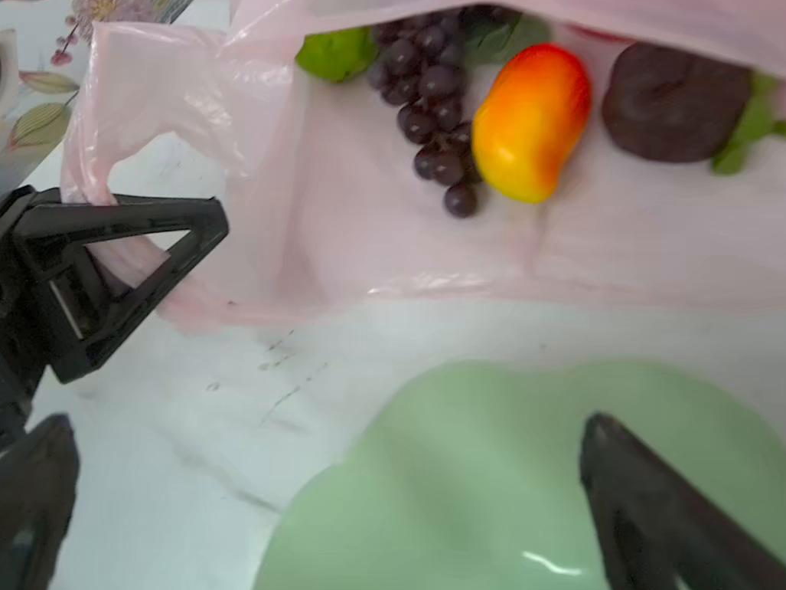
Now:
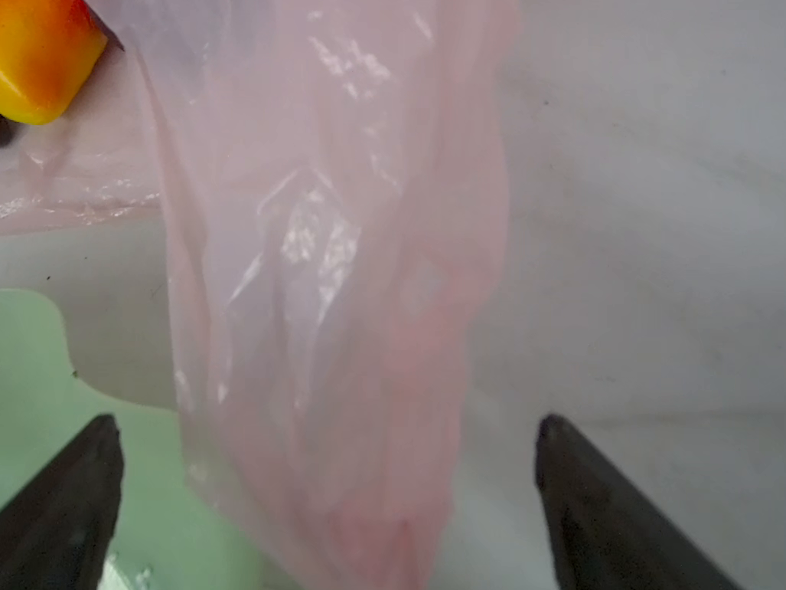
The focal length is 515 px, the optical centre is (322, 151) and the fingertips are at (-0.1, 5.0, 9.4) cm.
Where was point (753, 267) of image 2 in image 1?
out of view
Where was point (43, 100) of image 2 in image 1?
[544, 181]
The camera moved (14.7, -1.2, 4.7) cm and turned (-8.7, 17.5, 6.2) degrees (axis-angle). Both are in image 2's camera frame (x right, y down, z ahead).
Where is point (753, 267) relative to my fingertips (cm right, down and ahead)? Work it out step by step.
Match in image 1: out of view, so can't triangulate
Estimated depth: about 15.7 cm
Right of the camera: about 13.2 cm
Down from the camera: about 3.3 cm
From the fingertips = (right, down, depth) - fingertips = (13.2, 3.3, 15.7) - (-0.1, 5.0, 9.4) = (13.3, -1.7, 6.3) cm
Is that point where the fingertips would close? no
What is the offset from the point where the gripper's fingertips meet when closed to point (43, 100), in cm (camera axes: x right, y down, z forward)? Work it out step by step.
Match in image 1: (544, 181)
Lens distortion: small
With the camera's turn undone = (544, 181) rotated by (8.7, -17.5, -6.2) degrees = (373, 89)
Disparity in x = 373 - 43 = 330 px
Pixels from centre = 373 - 322 = 51 px
Depth = (focal length * move right - pixels from centre * move ahead) / disparity = (515 * 14.7 - 51 * 4.7) / 330 = (7570.5 - 239.7) / 330 = 7330.8 / 330 = 22.2 cm
Right of the camera: about -12.0 cm
Down from the camera: about -2.0 cm
From the fingertips = (right, down, depth) - fingertips = (-12.0, -2.0, 22.2) - (-0.1, 5.0, 9.4) = (-11.9, -7.0, 12.8) cm
Is that point where the fingertips would close? no
